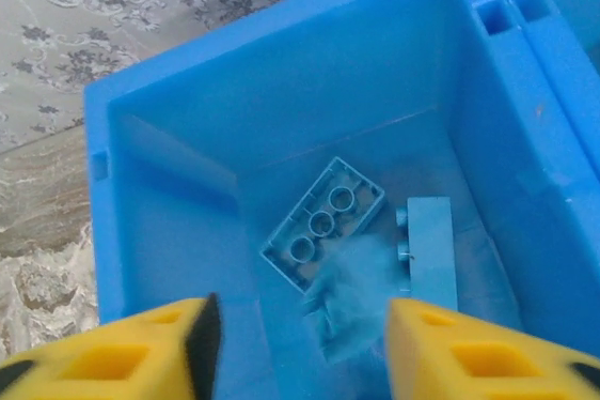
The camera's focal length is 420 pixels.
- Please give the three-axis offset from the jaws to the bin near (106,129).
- 7.3 centimeters to the left; 1.5 centimeters up; 7.7 centimeters forward.
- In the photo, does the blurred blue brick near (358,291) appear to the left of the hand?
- Nope.
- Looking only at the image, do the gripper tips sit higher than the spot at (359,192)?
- Nope.
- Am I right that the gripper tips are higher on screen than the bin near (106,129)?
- Nope.
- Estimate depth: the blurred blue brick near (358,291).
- 19.0 centimeters.
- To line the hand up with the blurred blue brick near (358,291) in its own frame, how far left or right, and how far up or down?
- 2.7 centimeters to the right; 6.2 centimeters down.
